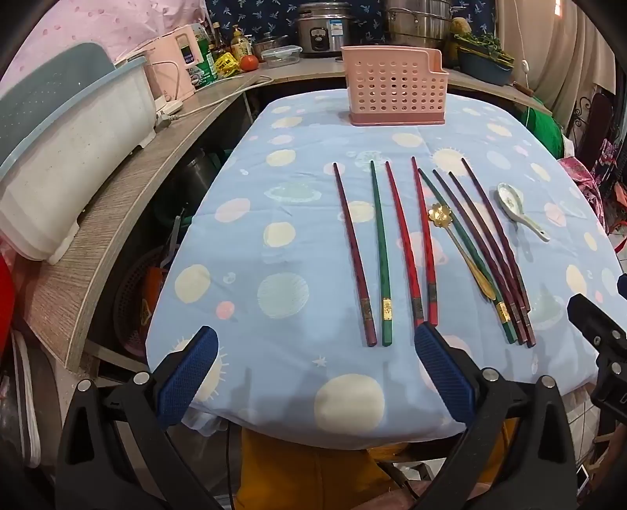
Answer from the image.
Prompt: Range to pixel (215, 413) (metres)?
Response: roughly 0.165m

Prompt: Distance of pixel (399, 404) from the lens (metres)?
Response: roughly 0.147m

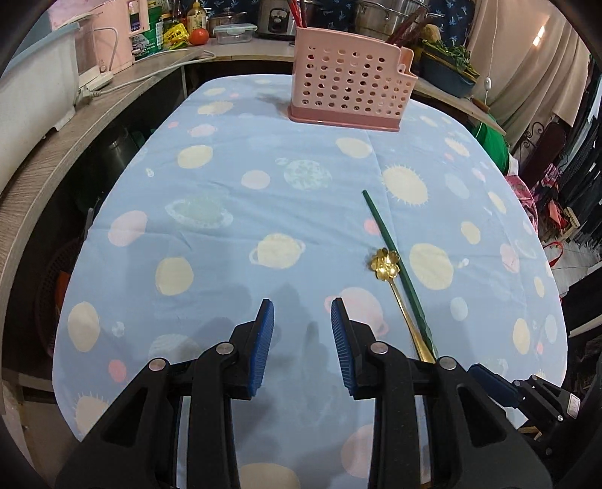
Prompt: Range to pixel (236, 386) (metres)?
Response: roughly 0.064m

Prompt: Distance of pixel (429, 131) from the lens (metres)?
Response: roughly 0.365m

